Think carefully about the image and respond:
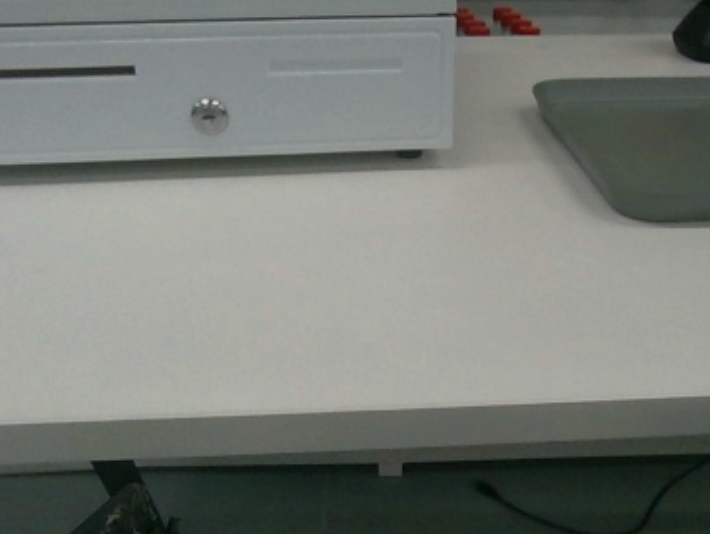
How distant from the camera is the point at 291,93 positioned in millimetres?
489

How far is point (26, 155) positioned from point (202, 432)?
28.4cm

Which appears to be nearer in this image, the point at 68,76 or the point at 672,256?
the point at 672,256

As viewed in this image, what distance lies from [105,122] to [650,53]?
0.611 m

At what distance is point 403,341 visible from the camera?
33.5cm

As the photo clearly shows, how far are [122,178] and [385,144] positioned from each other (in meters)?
0.170

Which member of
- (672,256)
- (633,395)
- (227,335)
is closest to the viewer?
(633,395)

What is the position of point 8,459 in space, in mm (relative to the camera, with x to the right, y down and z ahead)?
(-133, 74, 301)

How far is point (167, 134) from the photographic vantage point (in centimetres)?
49.7

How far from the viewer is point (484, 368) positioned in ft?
1.036

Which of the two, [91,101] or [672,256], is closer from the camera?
[672,256]

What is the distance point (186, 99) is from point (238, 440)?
260 mm

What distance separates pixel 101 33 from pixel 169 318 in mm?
204

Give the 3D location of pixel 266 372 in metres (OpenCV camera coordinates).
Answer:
(-0.036, 0.043, 0.318)

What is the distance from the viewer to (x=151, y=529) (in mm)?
95

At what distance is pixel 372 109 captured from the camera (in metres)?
0.497

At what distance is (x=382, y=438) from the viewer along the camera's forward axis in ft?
0.979

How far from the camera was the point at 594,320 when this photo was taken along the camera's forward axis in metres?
0.347

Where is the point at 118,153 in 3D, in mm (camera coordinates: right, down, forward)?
(-147, -70, 501)

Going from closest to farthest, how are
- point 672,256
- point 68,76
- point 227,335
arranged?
point 227,335, point 672,256, point 68,76

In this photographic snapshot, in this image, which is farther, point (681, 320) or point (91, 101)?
point (91, 101)

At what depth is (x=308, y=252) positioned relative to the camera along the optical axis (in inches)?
16.39

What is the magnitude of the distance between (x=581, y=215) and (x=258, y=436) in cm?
24.7
